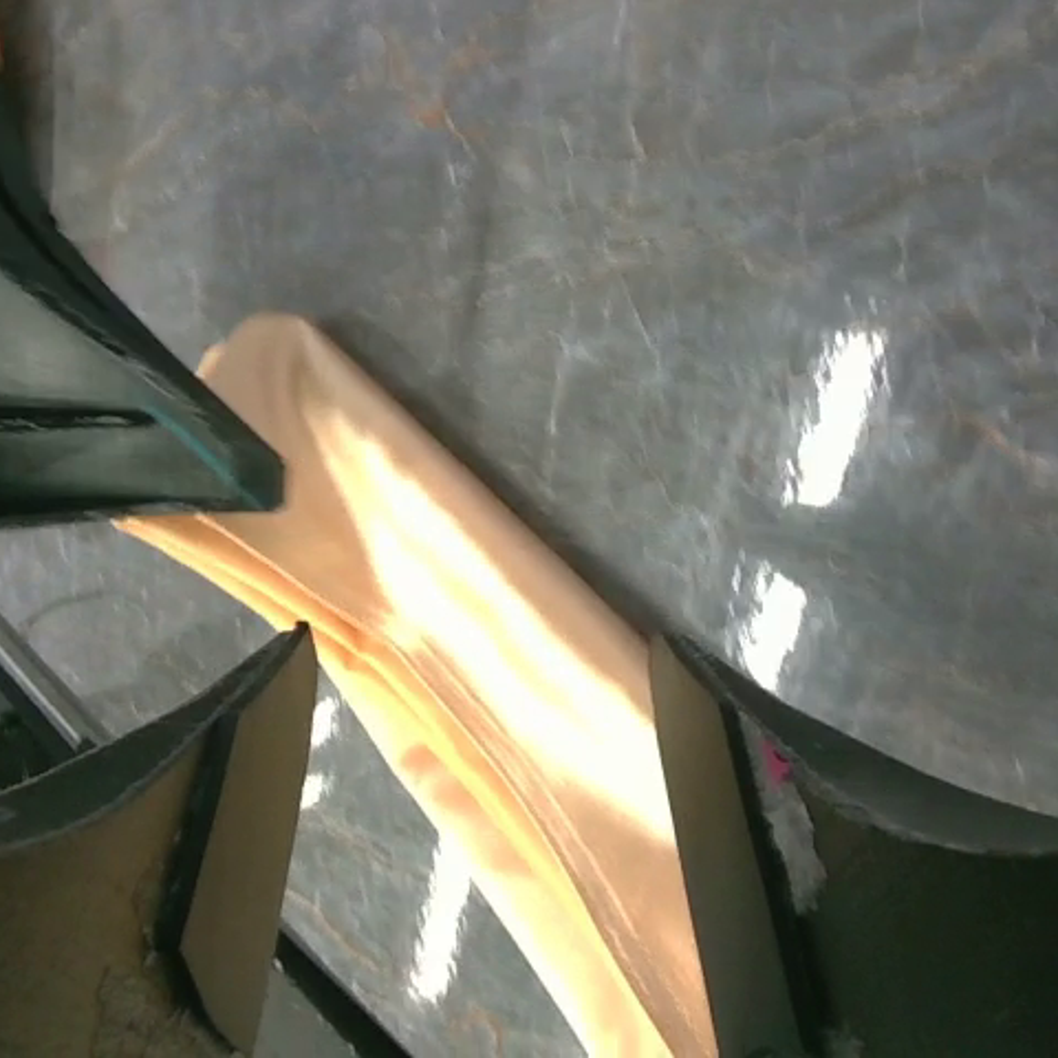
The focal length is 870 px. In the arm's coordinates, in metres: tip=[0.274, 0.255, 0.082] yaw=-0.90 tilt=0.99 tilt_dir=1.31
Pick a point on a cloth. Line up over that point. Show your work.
Cloth: pixel (494, 682)
Where the gripper would land: (687, 590)
Gap right in the image ≈ -0.049 m
Gap up in the image ≈ -0.030 m
Image right, in the arm's axes = (cos(yaw), sin(yaw)) = (cos(-0.90), sin(-0.90)) = (0.622, -0.783)
Image up, in the arm's axes = (-sin(yaw), cos(yaw)) = (0.783, 0.622)
Move = gap right · image right + gap up · image up = -0.049 · (0.622, -0.783) + (-0.030) · (0.783, 0.622) = (-0.054, 0.020) m
Target = tip + move = (0.274, 0.255) + (-0.054, 0.020) = (0.220, 0.275) m
Length of the move = √((-0.054)² + 0.020²) = 0.058 m
Lined up before the move (within 0.02 m)? 0.058 ≥ 0.02, so no
